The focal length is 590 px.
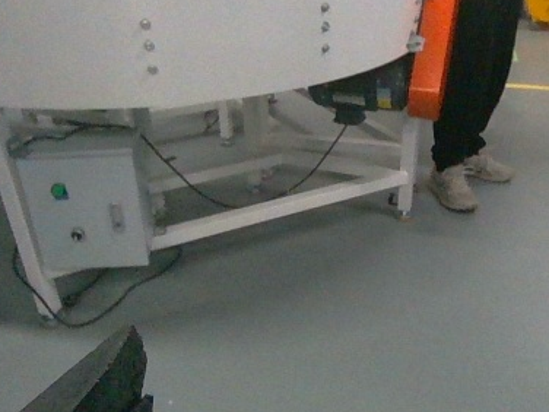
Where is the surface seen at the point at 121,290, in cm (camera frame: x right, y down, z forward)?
(-43.3, 24.4, 176.9)

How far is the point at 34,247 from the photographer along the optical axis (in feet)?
4.976

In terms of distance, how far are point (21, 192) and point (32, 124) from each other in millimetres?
181

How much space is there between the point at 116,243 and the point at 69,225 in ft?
0.377

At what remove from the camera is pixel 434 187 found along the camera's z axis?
7.119 ft

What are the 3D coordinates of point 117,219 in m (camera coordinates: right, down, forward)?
(-0.374, 0.035, 1.488)

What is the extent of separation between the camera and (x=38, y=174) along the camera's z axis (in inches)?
55.81

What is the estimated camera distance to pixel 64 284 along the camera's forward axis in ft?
5.927

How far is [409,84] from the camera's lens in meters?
1.648

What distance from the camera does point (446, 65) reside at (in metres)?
1.646

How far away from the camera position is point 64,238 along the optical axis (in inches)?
59.34

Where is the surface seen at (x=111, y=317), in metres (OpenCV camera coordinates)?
(-0.435, 0.305, 1.662)

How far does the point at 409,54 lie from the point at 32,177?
1.029 metres

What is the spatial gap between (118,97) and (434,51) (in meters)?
0.864

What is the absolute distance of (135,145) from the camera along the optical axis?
4.773 feet

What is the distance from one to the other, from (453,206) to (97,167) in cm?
122.0

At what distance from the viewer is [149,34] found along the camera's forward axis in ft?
3.968
